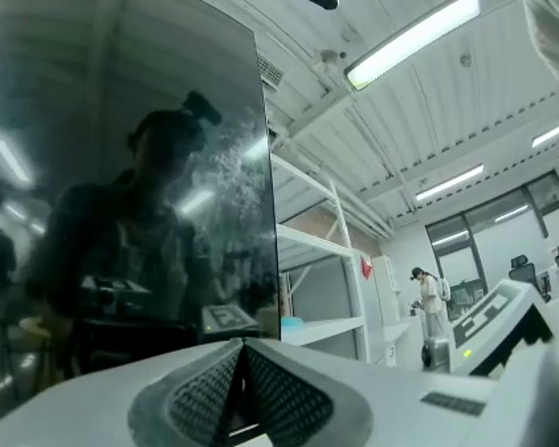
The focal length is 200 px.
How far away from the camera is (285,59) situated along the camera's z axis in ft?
4.62

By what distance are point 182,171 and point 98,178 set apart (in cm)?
6.2

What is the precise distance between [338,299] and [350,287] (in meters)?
0.12

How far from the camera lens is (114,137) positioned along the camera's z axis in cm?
11.4

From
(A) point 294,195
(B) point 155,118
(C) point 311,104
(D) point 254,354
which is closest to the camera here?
(D) point 254,354

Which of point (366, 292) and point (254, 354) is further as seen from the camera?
point (366, 292)

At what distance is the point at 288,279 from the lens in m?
1.58

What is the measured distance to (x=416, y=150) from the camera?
2.62 meters

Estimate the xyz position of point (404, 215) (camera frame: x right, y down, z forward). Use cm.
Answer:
(293.3, -22.3, 451.0)

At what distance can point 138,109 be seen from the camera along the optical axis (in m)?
0.13

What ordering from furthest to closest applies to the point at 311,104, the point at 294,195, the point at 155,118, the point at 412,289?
the point at 412,289 > the point at 311,104 > the point at 294,195 > the point at 155,118

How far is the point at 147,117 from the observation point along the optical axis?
0.434ft

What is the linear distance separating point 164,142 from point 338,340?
1.50 meters

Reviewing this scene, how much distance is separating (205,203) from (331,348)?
150.0 cm

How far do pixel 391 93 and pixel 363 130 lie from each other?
0.52 metres

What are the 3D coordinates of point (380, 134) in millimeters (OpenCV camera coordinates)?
(1252, -1078, 2329)

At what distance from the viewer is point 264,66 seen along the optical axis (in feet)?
4.08

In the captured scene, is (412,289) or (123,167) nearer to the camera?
(123,167)

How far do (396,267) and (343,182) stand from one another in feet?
8.87

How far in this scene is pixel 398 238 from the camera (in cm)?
461.9

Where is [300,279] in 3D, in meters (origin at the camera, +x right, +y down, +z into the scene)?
(0.163, 0.420, 1.501)

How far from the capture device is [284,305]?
1516 millimetres

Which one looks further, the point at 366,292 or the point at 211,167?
the point at 366,292
